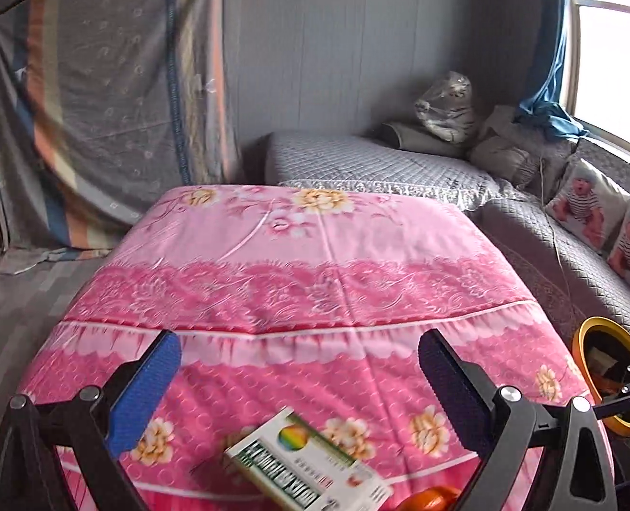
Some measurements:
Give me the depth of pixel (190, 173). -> 133.4 cm
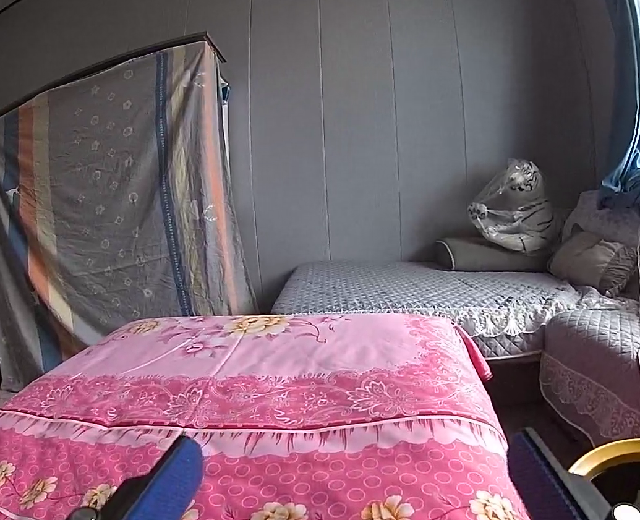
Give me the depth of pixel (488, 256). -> 180.1 cm
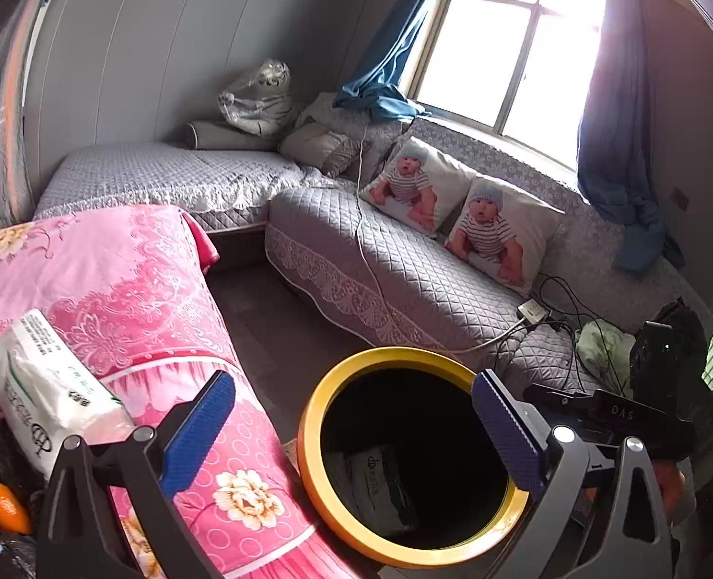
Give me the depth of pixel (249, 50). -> 135.6 cm
